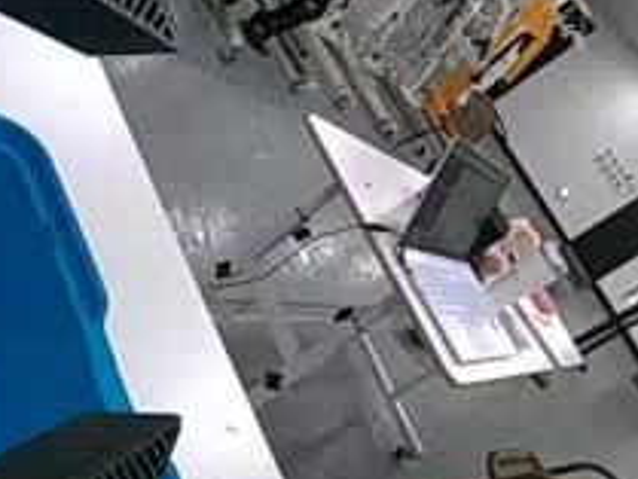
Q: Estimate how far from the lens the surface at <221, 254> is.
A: around 223.0 cm
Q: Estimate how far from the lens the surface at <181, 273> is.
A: around 57.0 cm
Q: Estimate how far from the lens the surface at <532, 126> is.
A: around 821.5 cm
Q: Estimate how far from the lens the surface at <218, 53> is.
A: around 322.3 cm
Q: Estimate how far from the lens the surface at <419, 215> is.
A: around 122.4 cm
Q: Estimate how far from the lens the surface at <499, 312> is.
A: around 155.5 cm
